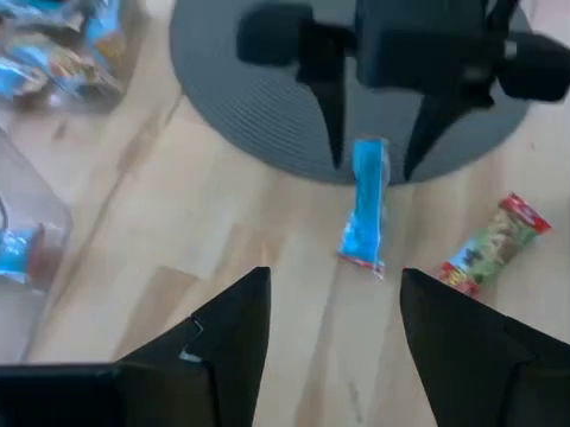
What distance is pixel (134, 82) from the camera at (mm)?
360 mm

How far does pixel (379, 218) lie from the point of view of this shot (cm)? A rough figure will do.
28 cm

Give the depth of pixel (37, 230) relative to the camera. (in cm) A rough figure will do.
27 cm

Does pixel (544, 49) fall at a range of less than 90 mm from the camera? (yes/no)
No

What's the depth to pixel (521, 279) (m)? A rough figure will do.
0.29 m

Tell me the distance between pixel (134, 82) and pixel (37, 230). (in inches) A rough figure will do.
6 in

